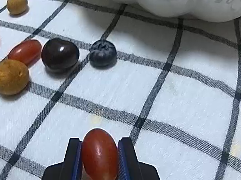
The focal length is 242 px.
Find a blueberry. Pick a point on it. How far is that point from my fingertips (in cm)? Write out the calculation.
Where the fingertips would meet: pixel (101, 146), depth ≈ 12.9 cm
Blueberry: pixel (103, 53), depth ≈ 17.9 cm
Ahead = object depth - fingertip depth = 17.9 - 12.9 = 5.0 cm
Right of the fingertips ≈ 0.2 cm
Down from the fingertips ≈ -5.6 cm
Distance = sqrt(ahead^2 + right^2 + down^2) = sqrt(5.0^2 + 0.2^2 + (-5.6)^2) = 7.5 cm
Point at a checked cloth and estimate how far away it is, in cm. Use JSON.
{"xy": [233, 92], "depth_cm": 16.6}
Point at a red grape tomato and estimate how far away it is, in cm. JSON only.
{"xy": [99, 155], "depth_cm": 11.6}
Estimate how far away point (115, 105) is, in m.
0.165
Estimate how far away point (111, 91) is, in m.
0.172
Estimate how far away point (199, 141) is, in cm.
14.5
